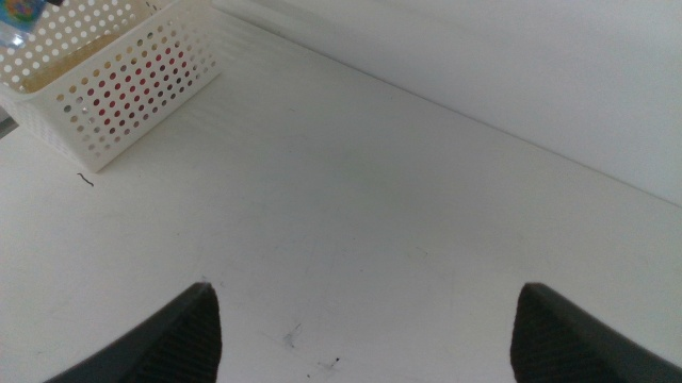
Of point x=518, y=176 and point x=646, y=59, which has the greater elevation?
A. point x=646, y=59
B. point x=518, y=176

A.

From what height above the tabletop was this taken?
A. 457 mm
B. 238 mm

A.

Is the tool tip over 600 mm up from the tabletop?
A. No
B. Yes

A.

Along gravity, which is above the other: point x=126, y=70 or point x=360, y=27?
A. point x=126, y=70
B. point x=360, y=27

A.

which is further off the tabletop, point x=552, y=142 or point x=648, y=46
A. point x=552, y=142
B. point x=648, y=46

B.

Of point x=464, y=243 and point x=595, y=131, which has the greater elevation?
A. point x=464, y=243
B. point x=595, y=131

B.

